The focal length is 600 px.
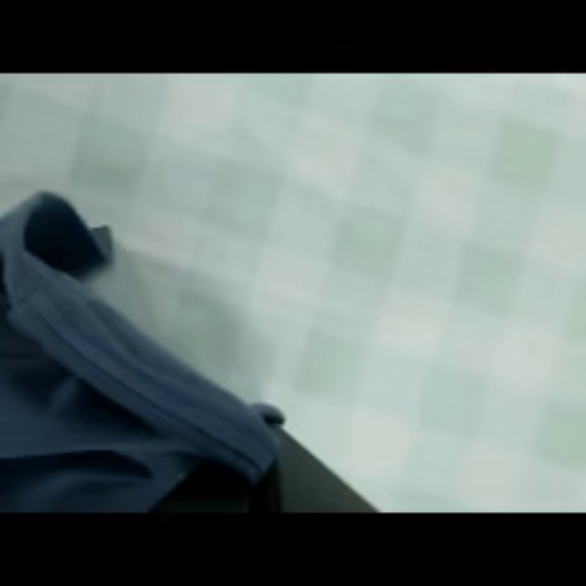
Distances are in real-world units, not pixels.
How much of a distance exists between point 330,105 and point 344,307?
12.4cm

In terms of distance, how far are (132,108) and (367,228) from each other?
0.158 m

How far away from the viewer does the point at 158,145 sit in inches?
13.96

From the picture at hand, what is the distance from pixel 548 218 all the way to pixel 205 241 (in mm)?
220

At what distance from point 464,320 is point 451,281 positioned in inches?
1.05

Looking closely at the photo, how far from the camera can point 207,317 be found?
0.362m

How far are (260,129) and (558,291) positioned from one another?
218mm

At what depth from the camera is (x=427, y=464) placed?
38.6 cm

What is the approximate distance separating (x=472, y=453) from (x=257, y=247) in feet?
0.633

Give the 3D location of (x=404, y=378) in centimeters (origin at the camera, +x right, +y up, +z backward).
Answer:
(9.5, -3.3, -38.0)

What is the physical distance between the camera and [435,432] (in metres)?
0.386

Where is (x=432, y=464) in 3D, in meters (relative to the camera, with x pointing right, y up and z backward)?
(0.115, -0.090, -0.387)

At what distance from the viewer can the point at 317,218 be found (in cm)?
36.9

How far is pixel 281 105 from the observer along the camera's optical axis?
0.363m

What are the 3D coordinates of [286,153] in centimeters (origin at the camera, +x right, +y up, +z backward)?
(1.9, 10.5, -36.5)

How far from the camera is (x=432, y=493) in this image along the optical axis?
387 mm

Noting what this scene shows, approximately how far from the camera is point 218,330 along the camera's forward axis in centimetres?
36.3

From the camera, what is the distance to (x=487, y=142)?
378 millimetres
